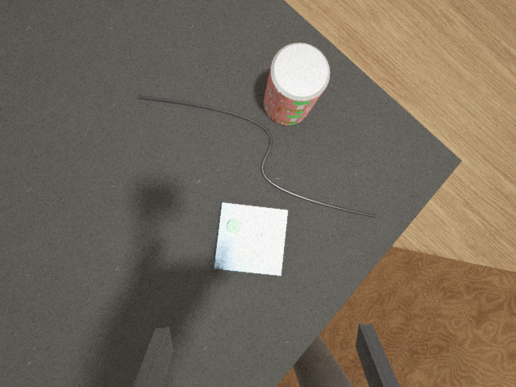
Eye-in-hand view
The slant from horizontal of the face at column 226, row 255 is 0 degrees.
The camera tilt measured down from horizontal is 85 degrees.
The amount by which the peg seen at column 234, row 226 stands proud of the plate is 12 millimetres.
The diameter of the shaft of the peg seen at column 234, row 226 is 20 millimetres.
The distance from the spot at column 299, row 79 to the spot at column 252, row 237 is 226 millimetres.
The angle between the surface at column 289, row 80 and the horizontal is 0 degrees.
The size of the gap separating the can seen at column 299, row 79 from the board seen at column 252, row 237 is 131 millimetres.
